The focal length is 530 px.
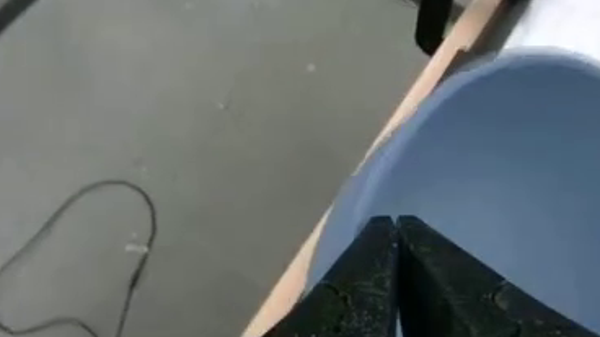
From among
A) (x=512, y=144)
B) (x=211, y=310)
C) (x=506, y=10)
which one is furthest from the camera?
(x=211, y=310)

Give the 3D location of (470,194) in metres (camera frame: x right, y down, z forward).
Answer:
(0.054, 0.008, 0.162)

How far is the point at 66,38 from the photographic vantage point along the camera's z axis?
1.59m

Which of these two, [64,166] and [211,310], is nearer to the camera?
[211,310]

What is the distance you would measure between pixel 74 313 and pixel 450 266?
1327mm

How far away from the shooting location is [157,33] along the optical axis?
1566 mm

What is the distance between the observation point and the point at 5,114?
4.936 ft

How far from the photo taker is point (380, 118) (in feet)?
4.47

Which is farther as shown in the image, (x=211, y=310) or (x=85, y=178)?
(x=85, y=178)

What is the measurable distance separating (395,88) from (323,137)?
23.9 centimetres

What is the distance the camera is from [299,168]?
1332 mm

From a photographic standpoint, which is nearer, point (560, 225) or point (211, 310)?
point (560, 225)

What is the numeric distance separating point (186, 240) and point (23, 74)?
72.9cm

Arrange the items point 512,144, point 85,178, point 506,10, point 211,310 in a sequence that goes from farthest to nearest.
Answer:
point 85,178
point 211,310
point 506,10
point 512,144

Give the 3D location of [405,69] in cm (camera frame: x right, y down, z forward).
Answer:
(29.0, -27.3, 142.0)

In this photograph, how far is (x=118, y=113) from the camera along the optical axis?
1.47 metres

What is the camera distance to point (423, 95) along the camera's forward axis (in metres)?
0.44

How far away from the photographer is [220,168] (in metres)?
1.36

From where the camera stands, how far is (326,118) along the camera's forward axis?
1383 mm

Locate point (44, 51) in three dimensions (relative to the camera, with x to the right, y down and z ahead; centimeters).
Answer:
(-73.8, -34.3, 158.3)

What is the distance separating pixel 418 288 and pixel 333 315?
22mm

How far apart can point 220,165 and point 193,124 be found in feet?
0.49

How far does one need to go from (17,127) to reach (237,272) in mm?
750
